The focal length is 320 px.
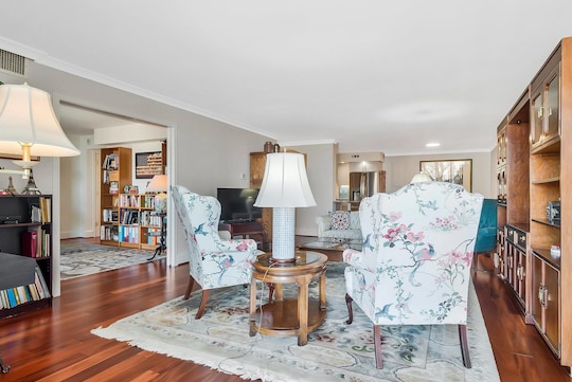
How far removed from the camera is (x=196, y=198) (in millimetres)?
2621

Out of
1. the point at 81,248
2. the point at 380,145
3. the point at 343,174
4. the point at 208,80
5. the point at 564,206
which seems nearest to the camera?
the point at 564,206

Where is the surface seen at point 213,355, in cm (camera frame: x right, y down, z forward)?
(-46, 105, 207)

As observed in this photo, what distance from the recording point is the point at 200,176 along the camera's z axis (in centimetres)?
516

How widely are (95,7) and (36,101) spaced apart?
4.63 ft

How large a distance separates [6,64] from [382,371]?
3.90 metres

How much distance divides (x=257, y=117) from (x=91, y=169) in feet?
14.5

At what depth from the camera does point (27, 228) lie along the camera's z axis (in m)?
3.10

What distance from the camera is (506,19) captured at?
2318mm

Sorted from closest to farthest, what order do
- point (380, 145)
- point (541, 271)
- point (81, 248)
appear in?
1. point (541, 271)
2. point (81, 248)
3. point (380, 145)

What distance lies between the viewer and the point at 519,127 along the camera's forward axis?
11.2ft

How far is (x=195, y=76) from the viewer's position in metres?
3.67

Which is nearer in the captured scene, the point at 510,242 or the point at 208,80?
the point at 510,242

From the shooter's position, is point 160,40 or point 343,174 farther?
point 343,174

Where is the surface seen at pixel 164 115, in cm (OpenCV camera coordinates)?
(-165, -103, 453)

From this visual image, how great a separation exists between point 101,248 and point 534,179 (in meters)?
6.75

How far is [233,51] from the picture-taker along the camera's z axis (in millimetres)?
2983

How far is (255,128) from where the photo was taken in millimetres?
6371

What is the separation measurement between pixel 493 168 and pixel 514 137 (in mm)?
6174

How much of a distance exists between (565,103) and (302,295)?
1955mm

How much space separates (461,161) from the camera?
919 centimetres

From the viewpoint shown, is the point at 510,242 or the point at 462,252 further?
the point at 510,242

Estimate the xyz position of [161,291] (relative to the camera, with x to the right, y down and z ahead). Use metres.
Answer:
(-1.31, 1.07, 3.49)
